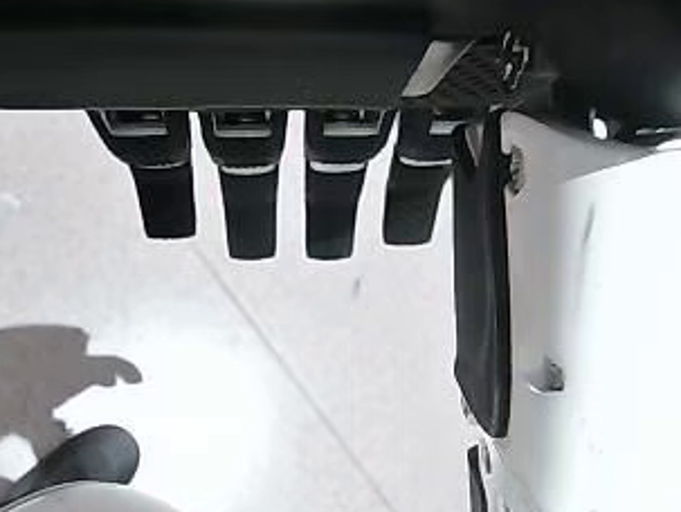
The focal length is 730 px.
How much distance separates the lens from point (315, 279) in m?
0.643

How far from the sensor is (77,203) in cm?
58.6

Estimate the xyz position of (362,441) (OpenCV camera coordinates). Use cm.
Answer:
(1.9, 16.3, 63.5)

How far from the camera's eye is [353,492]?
0.626m

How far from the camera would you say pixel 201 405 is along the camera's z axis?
592 mm

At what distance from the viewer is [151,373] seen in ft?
1.912

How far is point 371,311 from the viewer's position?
0.656 metres

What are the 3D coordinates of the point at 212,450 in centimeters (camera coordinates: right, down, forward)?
(-10.6, 16.0, 58.9)

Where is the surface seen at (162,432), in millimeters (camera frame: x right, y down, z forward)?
(-144, 143, 578)

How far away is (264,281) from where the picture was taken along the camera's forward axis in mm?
627

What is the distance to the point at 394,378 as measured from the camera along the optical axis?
0.654m

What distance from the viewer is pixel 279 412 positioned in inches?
24.19
